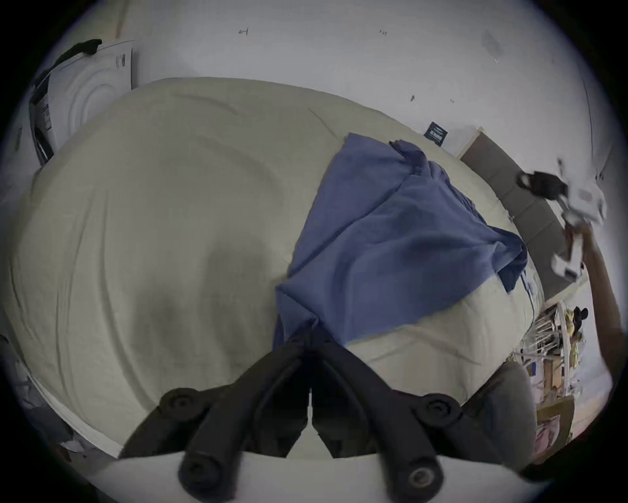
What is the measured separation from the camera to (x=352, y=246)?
7.35 inches

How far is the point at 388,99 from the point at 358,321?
46.01 inches

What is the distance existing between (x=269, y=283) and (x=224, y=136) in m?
0.235

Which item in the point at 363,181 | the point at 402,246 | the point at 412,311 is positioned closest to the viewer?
the point at 412,311

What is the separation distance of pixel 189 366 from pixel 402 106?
1316 millimetres

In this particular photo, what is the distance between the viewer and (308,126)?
32.0cm

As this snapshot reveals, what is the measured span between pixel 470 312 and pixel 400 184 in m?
0.232

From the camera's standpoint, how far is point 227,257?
0.138m

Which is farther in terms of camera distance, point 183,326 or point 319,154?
point 319,154

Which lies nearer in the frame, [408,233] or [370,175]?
[408,233]

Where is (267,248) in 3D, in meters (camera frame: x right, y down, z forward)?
(-0.039, -0.004, 0.153)

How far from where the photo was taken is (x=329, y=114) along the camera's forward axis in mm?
421

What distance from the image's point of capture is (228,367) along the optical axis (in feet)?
0.328

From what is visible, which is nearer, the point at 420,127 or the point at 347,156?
the point at 347,156

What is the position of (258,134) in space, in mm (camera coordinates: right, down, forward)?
(-87, -185, 246)

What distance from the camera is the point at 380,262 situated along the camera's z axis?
7.52 inches

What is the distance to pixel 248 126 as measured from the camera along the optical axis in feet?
0.835

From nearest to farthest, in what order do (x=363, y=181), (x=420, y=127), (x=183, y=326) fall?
(x=183, y=326) < (x=363, y=181) < (x=420, y=127)

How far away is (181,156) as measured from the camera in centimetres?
17.6

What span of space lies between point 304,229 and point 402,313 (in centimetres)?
13.3

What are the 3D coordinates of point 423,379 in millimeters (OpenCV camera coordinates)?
(111, 129, 138)

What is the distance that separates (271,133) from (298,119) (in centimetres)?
11.9

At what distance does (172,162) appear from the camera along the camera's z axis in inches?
6.57
